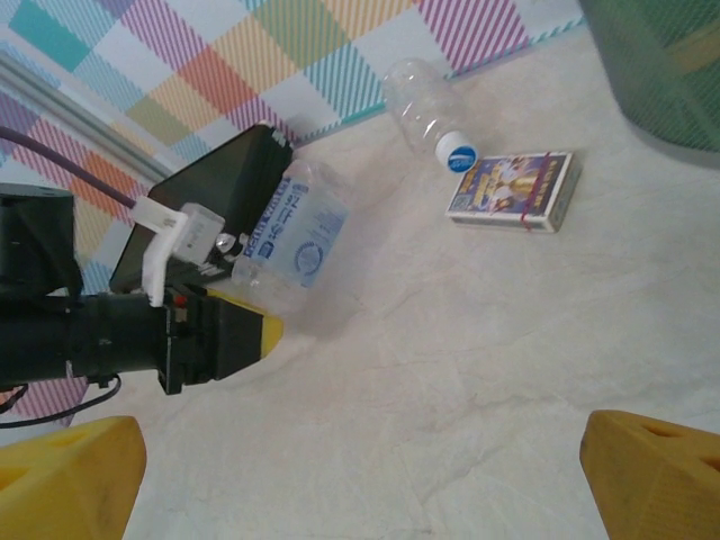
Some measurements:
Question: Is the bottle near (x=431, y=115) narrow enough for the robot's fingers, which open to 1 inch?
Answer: no

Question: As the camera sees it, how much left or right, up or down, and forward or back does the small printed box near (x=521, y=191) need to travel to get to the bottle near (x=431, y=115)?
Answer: 2.3 inches to the left / 3.0 inches up / 2.1 inches forward

